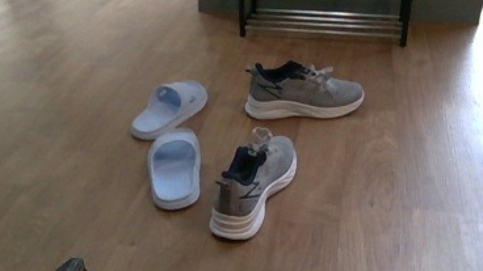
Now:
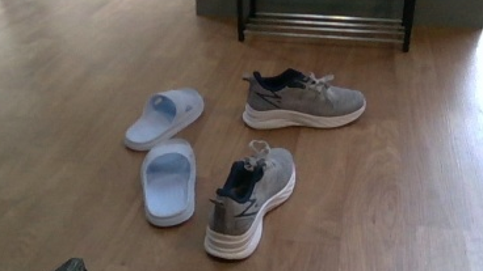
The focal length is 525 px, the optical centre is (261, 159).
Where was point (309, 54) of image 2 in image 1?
[308, 48]
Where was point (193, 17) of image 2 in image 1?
[195, 13]
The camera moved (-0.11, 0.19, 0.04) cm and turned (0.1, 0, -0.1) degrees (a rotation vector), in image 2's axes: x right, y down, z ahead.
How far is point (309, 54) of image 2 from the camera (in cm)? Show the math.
In image 1: (308, 48)
Lens distortion: small
Without the rotation = (308, 48) rotated by (-0.1, 0, 0.1) degrees = (308, 49)
Shift in y = 49 − 54 = -5 px, too small to triangulate
Depth ≈ 152.6 cm
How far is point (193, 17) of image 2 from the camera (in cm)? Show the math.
In image 1: (195, 13)
Lens distortion: small
Without the rotation = (195, 13) rotated by (-0.1, 0, 0.1) degrees = (195, 14)
Shift in y = 14 − 17 = -3 px, too small to triangulate
Depth ≈ 180.2 cm
